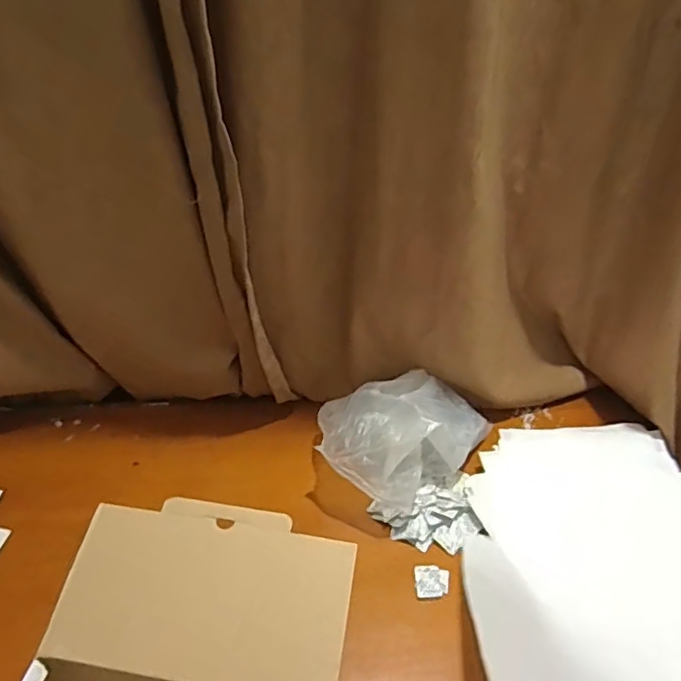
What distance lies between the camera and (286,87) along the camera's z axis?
574 millimetres

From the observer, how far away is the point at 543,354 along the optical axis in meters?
0.884

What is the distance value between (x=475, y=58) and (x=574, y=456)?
21.41 inches

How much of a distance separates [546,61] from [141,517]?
63.6cm

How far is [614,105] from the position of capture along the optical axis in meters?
0.614

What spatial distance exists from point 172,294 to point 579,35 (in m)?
0.544

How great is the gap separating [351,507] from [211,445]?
9.30 inches

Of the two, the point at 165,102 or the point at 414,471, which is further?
the point at 414,471

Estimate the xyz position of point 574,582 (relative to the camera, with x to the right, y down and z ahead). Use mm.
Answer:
(289, 298, 700)

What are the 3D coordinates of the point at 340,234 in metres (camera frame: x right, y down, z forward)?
(0.000, -0.129, 0.692)

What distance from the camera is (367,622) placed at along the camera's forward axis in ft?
2.075

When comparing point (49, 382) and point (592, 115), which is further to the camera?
point (49, 382)

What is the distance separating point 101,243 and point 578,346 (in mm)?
687

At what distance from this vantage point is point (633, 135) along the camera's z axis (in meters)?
0.661

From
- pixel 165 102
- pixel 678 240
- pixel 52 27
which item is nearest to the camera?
pixel 52 27

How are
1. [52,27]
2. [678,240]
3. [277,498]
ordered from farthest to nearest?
[277,498] > [678,240] > [52,27]

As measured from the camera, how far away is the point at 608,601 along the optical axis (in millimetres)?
679

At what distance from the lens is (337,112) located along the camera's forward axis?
60.1 centimetres

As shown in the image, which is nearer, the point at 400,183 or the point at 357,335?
the point at 400,183

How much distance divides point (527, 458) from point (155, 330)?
1.785 feet

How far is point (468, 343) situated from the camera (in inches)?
29.90

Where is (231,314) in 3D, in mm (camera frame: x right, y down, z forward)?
(-140, -33, 728)

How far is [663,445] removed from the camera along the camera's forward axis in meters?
0.793
